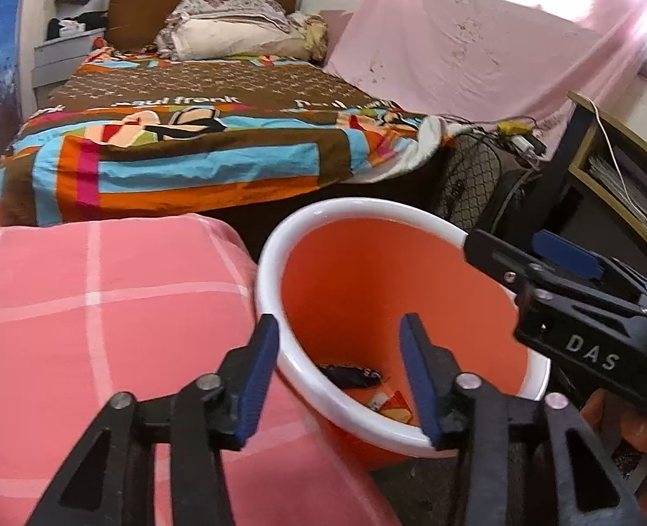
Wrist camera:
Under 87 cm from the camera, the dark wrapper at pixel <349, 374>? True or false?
true
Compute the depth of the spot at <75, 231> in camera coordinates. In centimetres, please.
Somewhere near 18 cm.
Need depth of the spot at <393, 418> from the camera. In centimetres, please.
The spot at <393, 418> sits about 42 cm away.
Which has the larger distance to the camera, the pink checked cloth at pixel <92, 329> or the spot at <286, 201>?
Looks like the spot at <286, 201>.
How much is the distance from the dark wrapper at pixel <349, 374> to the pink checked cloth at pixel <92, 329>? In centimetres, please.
It comes to 41 cm.
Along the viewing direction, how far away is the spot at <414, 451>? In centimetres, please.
Its depth is about 15 cm.
